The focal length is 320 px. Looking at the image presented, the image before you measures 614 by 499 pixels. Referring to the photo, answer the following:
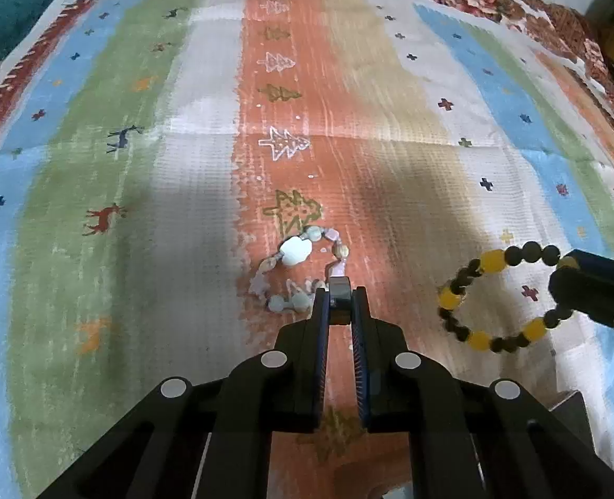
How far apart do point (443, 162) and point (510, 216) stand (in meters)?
0.086

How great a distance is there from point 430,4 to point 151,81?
58.5 centimetres

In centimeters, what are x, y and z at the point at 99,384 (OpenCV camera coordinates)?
(-12.6, 8.3, 15.2)

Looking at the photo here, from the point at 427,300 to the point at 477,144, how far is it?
199 mm

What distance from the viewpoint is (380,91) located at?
315 mm

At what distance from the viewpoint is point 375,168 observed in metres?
0.260

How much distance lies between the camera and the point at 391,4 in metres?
0.449

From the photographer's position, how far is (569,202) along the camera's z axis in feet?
0.957

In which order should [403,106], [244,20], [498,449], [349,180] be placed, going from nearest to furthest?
1. [498,449]
2. [349,180]
3. [403,106]
4. [244,20]

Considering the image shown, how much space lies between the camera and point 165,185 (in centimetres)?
22.1

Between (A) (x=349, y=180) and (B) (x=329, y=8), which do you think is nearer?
(A) (x=349, y=180)

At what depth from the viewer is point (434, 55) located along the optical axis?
382mm

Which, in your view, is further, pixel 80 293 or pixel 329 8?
pixel 329 8

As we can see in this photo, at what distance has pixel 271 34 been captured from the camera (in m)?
0.337

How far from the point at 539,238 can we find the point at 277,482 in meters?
0.301

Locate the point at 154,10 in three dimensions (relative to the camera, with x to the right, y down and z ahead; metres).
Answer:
(-0.239, -0.339, 0.338)

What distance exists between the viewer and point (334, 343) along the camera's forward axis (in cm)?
19.1
